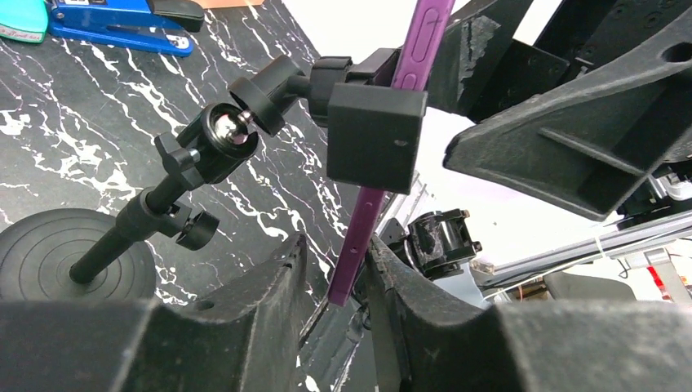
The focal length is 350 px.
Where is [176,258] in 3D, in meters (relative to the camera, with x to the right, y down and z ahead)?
(-0.155, 0.056, 0.333)

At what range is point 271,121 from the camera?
147 millimetres

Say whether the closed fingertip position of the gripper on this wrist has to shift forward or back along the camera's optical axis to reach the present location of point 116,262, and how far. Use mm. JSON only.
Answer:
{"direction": "forward", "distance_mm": 140}

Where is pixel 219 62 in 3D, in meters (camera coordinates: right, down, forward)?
(-0.166, -0.189, 0.484)

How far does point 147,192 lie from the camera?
18.6 centimetres

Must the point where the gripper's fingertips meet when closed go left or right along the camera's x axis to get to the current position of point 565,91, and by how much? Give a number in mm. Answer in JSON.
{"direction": "right", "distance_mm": 80}

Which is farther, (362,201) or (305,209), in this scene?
(305,209)

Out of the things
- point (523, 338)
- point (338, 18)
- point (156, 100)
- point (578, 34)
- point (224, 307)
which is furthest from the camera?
point (338, 18)

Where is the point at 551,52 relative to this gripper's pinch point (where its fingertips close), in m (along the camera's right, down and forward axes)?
(0.116, -0.097, 0.038)

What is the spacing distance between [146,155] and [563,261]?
0.737 meters

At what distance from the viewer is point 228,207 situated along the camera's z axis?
1.313ft

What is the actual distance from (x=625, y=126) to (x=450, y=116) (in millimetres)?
578

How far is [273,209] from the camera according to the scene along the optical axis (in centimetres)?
44.7

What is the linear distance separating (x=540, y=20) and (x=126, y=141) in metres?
0.622

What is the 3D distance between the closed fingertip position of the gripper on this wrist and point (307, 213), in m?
0.339

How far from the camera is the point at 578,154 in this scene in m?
0.137

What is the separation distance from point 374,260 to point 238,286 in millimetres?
45

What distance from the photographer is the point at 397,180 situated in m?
0.093

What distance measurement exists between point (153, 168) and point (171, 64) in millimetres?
152

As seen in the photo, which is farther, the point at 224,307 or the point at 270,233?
the point at 270,233

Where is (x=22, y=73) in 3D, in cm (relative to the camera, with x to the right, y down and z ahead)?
(-27.5, -10.9, 30.2)

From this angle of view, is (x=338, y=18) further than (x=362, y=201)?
Yes

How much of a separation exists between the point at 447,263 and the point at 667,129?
1.130ft

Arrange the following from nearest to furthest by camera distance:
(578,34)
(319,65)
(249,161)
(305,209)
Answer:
(319,65) → (578,34) → (249,161) → (305,209)

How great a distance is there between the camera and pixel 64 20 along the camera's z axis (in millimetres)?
333

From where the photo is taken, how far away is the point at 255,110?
142mm

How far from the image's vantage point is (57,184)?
288 mm
